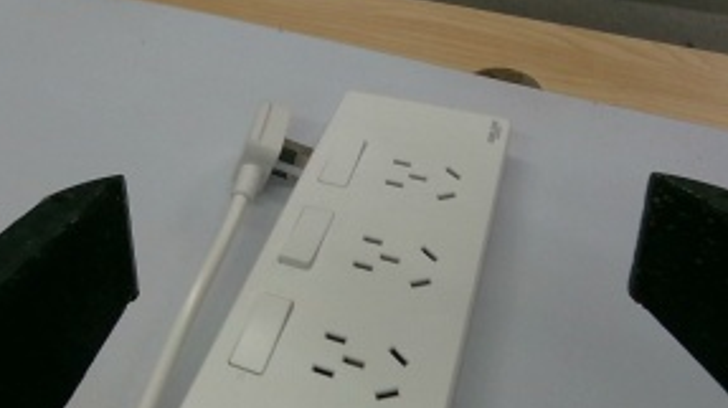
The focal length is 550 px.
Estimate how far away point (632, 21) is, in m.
1.39
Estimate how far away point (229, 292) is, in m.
0.24
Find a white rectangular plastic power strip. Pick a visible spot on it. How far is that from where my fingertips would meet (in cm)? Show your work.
Where the fingertips would meet: at (377, 191), depth ≈ 11.2 cm
White rectangular plastic power strip: at (320, 388), depth ≈ 18.6 cm
Forward = object depth - fingertip depth = 18.6 - 11.2 = 7.4 cm
Right of the fingertips ≈ -1.3 cm
Down from the fingertips ≈ 7.1 cm
Straight-line distance = √(forward² + right² + down²) = √(7.4² + (-1.3)² + 7.1²) = 10.3 cm
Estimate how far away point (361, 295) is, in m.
0.21
